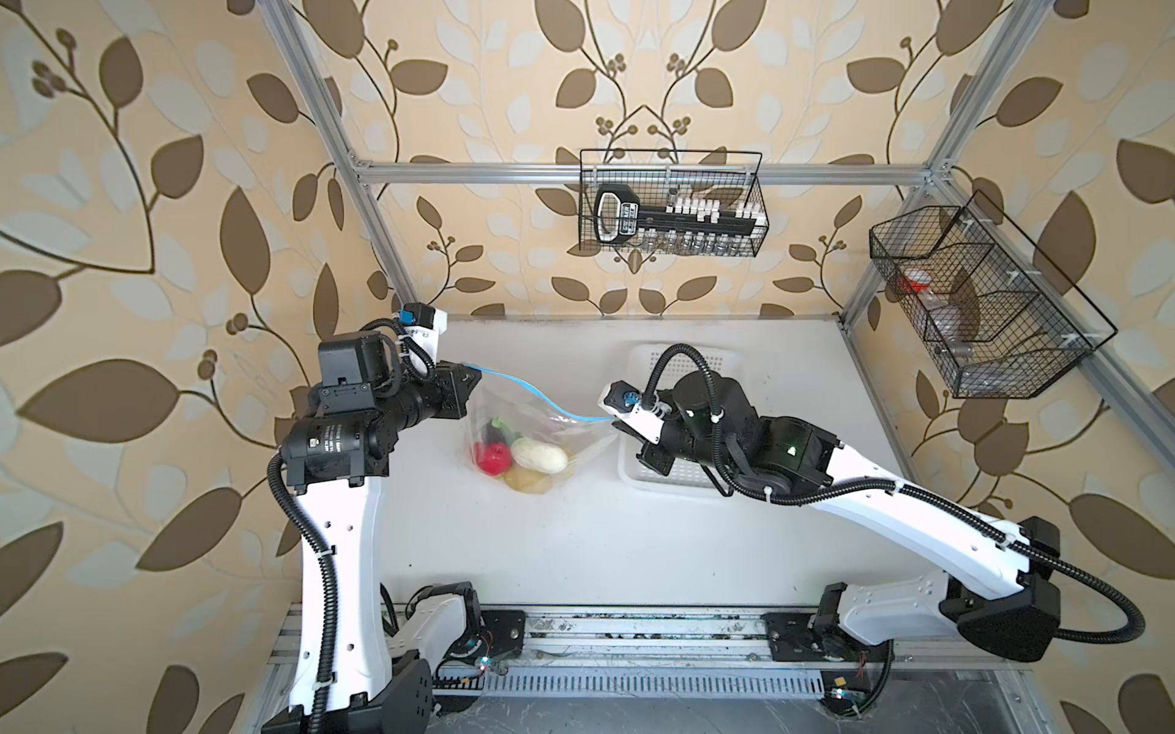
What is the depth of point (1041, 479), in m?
0.716
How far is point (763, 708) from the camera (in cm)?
69.1
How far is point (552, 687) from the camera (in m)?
0.710
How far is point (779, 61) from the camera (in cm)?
78.8
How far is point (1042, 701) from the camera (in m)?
0.697
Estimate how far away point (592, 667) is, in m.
0.726
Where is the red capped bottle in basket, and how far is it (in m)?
(917, 280), 0.821 m
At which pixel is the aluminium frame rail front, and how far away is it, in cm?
(558, 631), 76.2 cm
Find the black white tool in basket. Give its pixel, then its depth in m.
(619, 219), 0.857 m
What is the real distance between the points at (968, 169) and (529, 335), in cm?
101.6
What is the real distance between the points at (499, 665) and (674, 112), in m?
1.010
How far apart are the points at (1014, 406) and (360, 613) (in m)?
0.995
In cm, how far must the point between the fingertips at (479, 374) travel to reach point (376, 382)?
18.8
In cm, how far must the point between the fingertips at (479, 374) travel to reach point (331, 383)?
22.6
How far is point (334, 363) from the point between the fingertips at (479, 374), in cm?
22.8
